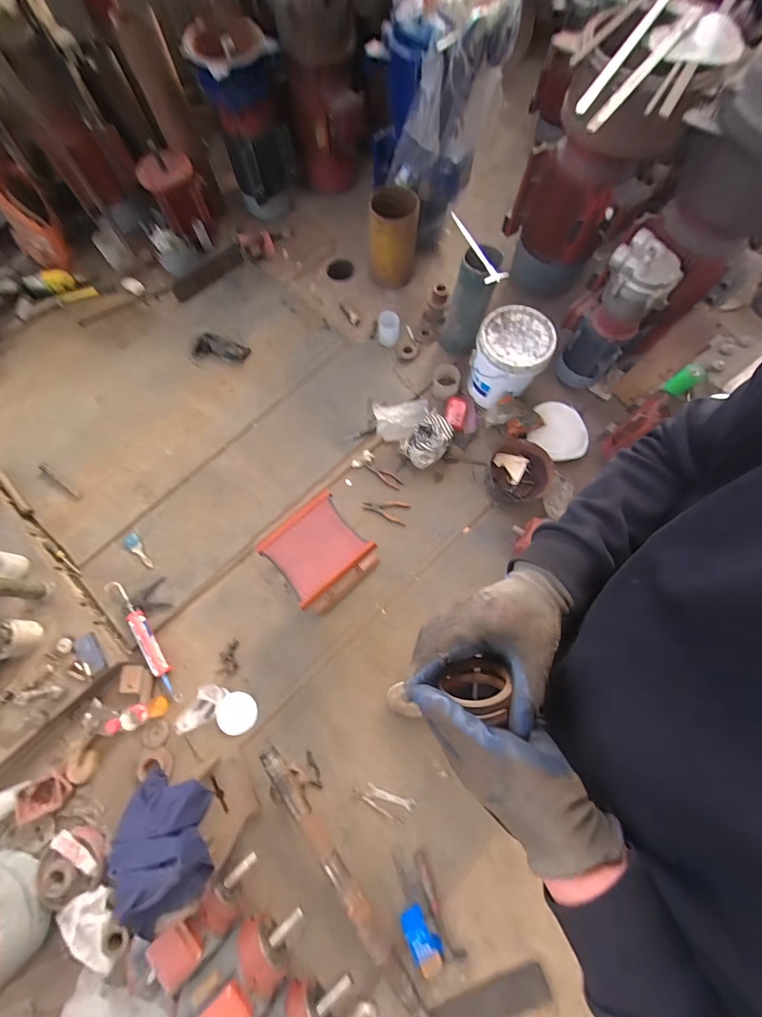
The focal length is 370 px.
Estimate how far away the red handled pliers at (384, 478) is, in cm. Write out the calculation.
Edges: (370, 464), (400, 489)
Real size parallel to the image plane ≈ 16.3 cm
Apparent size = √((400 − 370)² + (489 − 464)²) = 39 px
Distance from the camera = focal length × real size ÷ apparent size = 370 × 16.3 ÷ 39 = 154.6 cm
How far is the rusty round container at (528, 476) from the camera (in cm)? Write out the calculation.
Edges: (519, 438), (519, 503)
Real size parallel to the image plane ≈ 27.1 cm
Apparent size = 503 − 438 = 65 px
Distance from the camera = focal length × real size ÷ apparent size = 370 × 27.1 ÷ 65 = 154.3 cm
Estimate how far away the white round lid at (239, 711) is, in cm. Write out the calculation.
Edges: (236, 691), (236, 737)
Real size parallel to the image plane ≈ 15.9 cm
Apparent size = 737 − 691 = 46 px
Distance from the camera = focal length × real size ÷ apparent size = 370 × 15.9 ÷ 46 = 127.9 cm
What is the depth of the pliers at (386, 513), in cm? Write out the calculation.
Edges: (365, 502), (405, 511)
Real size parallel to the image plane ≈ 16.9 cm
Apparent size = √((405 − 365)² + (511 − 502)²) = 41 px
Distance from the camera = focal length × real size ÷ apparent size = 370 × 16.9 ÷ 41 = 152.5 cm
